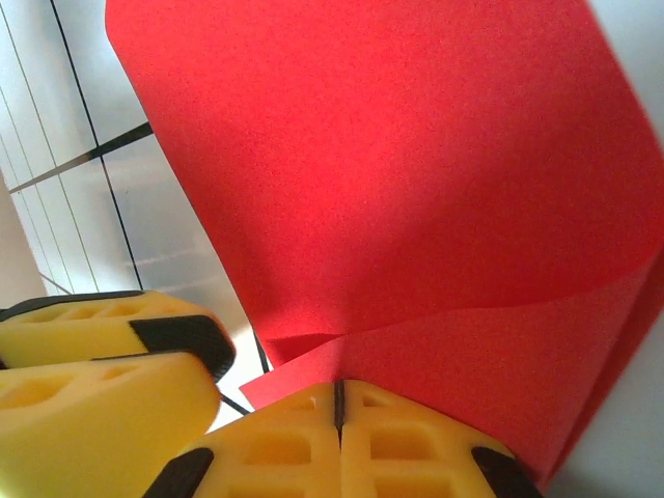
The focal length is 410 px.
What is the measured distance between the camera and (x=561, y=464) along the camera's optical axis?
6.0cm

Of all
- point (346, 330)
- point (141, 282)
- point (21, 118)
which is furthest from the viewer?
point (21, 118)

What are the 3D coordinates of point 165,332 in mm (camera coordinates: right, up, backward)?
(-42, -20, -104)

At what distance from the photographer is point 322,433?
68 mm

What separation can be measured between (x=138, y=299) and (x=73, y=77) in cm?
11.4

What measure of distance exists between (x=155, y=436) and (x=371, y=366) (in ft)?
0.144

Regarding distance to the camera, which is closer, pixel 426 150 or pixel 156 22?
pixel 426 150

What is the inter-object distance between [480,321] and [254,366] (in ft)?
0.273

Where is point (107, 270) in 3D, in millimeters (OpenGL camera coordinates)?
(-128, -10, -232)

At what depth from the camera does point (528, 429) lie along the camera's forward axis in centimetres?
6.2

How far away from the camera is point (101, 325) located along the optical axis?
0.341ft

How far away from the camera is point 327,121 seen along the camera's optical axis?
73 mm

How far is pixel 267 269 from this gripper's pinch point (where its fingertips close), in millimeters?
37

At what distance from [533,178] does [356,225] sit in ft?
0.108

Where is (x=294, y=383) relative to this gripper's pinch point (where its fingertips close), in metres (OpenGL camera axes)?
(-0.011, 0.002, -0.008)

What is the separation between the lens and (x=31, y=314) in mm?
117

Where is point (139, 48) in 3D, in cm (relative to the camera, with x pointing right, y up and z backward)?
(-5.2, 5.6, -11.0)

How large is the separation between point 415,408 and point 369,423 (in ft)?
0.033

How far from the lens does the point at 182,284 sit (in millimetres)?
152

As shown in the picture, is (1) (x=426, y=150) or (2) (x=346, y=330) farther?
(2) (x=346, y=330)

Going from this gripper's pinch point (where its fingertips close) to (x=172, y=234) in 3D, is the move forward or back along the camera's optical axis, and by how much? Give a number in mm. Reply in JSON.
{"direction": "forward", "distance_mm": 50}

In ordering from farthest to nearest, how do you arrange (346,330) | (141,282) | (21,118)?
(21,118) > (141,282) > (346,330)

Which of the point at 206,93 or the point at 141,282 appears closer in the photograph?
the point at 206,93

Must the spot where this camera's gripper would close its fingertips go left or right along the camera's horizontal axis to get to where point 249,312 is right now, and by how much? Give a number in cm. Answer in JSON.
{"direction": "left", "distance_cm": 2.5}

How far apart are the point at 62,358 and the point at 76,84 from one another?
12.4cm

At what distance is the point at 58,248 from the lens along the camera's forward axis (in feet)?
1.103

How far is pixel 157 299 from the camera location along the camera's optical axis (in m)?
0.119
